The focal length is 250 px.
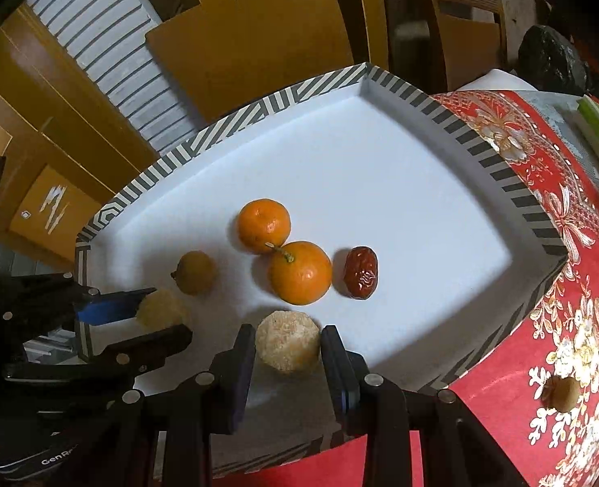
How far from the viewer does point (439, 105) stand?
0.144 m

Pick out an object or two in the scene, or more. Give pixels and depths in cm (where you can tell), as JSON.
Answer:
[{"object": "pale rough-skinned fruit", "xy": [288, 346], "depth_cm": 10.9}, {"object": "tabletop", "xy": [505, 425]}]

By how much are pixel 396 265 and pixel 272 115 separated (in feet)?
0.519

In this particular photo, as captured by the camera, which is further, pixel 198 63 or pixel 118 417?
pixel 198 63

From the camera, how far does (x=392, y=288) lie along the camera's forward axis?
0.438 feet

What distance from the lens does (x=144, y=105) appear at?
1.422 feet

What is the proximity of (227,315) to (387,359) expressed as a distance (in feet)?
0.324

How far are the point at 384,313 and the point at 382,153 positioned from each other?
4.68 inches

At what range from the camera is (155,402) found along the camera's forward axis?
0.193 ft

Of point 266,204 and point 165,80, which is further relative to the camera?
point 165,80

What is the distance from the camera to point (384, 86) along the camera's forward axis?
0.184 m

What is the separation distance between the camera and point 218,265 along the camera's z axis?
0.163 meters

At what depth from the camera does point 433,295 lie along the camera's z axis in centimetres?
12.6

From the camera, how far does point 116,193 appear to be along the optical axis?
48.2 cm

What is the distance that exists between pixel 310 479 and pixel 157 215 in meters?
0.237

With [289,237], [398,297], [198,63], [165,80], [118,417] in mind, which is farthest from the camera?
[165,80]

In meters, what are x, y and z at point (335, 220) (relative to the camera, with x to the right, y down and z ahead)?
(0.023, -0.015, 0.159)

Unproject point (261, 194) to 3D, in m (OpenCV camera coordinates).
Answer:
(-0.028, -0.037, 0.181)
